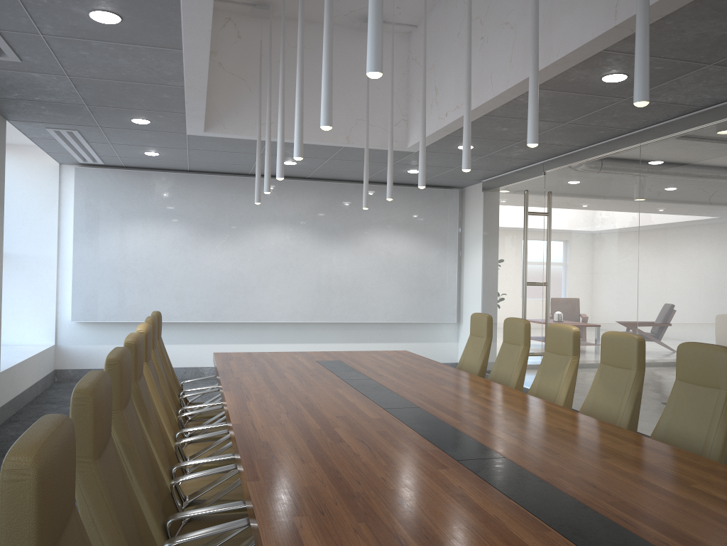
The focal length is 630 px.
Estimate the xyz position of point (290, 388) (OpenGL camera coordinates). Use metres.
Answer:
(-0.57, -0.90, -4.94)

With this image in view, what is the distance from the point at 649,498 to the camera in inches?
102

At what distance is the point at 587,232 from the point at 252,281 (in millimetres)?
5500

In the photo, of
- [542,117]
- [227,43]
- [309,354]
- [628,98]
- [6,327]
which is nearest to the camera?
[628,98]

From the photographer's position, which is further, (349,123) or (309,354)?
(349,123)

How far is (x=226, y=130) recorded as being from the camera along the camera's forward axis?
7.69m

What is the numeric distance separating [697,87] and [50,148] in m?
8.11

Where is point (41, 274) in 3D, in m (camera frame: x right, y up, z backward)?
(-5.13, -0.03, -10.03)

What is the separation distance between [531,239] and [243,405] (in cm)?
626

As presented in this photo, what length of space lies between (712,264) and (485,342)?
2341 millimetres

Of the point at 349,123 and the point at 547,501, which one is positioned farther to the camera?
the point at 349,123

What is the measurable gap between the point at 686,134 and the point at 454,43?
2.59m

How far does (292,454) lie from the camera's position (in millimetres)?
3110

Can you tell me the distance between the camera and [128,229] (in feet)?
33.5

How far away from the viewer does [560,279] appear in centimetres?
863

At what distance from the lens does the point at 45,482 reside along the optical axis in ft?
4.45

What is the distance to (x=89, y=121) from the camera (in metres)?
7.26

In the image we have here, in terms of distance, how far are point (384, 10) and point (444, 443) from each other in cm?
585

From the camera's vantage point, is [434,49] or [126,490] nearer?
[126,490]

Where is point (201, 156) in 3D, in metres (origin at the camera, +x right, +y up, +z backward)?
(-2.36, 1.71, -9.21)

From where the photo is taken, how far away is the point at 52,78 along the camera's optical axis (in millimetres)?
5653

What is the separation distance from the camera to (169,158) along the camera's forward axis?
31.2 feet

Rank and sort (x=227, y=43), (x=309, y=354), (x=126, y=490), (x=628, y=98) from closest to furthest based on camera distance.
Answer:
(x=126, y=490)
(x=628, y=98)
(x=309, y=354)
(x=227, y=43)
